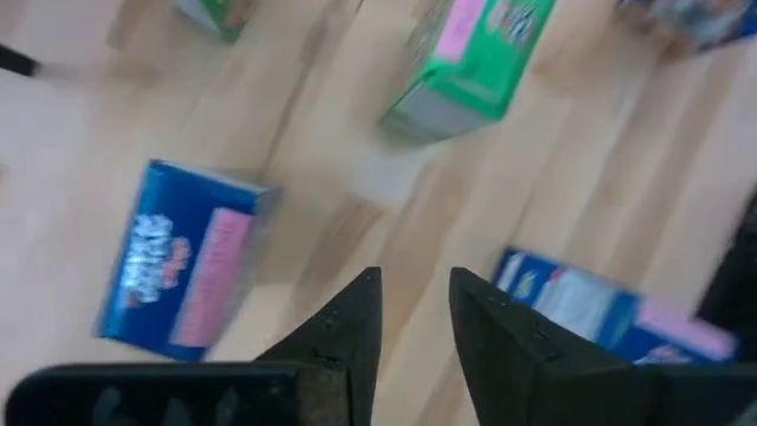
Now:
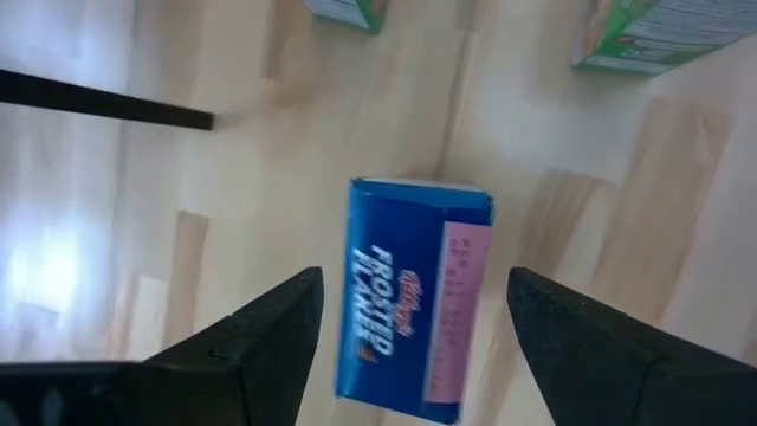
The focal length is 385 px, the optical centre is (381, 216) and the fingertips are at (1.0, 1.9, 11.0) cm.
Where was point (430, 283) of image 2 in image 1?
[196, 250]
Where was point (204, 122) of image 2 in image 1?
[24, 67]
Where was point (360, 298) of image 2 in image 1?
[135, 255]
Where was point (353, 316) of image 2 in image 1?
[127, 269]
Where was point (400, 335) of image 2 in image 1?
[164, 287]
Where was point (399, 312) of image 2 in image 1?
[167, 270]
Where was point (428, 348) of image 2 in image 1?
[183, 300]
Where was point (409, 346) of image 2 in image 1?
[169, 297]
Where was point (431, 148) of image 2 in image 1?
[256, 154]
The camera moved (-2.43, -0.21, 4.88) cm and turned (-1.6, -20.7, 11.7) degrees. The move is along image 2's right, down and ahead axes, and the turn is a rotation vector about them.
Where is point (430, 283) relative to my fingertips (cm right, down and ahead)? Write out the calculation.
Match in image 1: (196, 250)
Lens distortion: small
Corrected for the turn = (196, 250) rotated by (1.6, 20.7, -11.7) degrees = (355, 256)
Disparity in x = 355 - 430 = -75 px
Pixels from centre = 355 - 381 = -26 px
Depth = (focal length × move right - pixels from centre × move ahead) / disparity = (385 × (-2.43) - (-26) × 4.88) / (-75) = (-935.55 - (-126.88)) / (-75) = -808.67 / (-75) = 10.8 cm
Right of the camera = (x - centre x) × depth / focal length = (430 - 381) × 10.8 / 385 = 1.4 cm
Down from the camera = (y - centre y) × depth / focal length = (283 - 216) × 10.8 / 385 = 1.9 cm
Offset = (right, down, depth) - fingertips = (1.4, 1.9, 10.8) - (1.0, 1.9, 11.0) = (0.4, 0.0, -0.2) cm
Between the fingers? yes
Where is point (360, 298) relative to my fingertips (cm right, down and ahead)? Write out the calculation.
Match in image 1: (135, 255)
Lens distortion: small
Corrected for the turn = (135, 255) rotated by (1.6, 20.7, -11.7) degrees = (309, 269)
Disparity in x = 309 - 360 = -51 px
Pixels from centre = 309 - 381 = -72 px
Depth = (focal length × move right - pixels from centre × move ahead) / disparity = (385 × (-2.43) - (-72) × 4.88) / (-51) = (-935.55 - (-351.36)) / (-51) = -584.19 / (-51) = 11.5 cm
Right of the camera = (x - centre x) × depth / focal length = (360 - 381) × 11.5 / 385 = -0.6 cm
Down from the camera = (y - centre y) × depth / focal length = (298 - 216) × 11.5 / 385 = 2.4 cm
Offset = (right, down, depth) - fingertips = (-0.6, 2.4, 11.5) - (1.0, 1.9, 11.0) = (-1.6, 0.5, 0.5) cm
Between the fingers? yes
